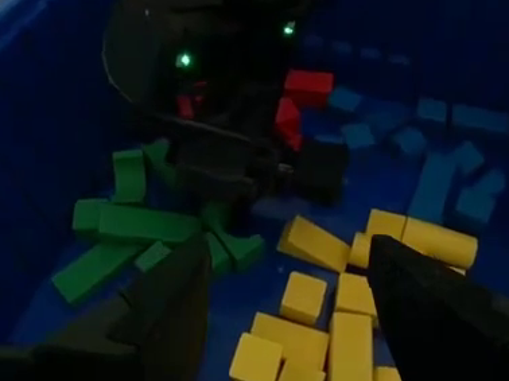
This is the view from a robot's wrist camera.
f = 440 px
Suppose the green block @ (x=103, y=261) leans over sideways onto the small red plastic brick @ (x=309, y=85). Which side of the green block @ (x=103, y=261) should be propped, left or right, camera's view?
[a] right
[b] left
a
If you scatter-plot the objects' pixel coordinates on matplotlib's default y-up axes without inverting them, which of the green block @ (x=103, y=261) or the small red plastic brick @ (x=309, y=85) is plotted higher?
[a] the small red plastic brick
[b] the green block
b
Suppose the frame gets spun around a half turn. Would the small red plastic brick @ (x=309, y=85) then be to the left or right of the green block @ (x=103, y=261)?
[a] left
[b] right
a
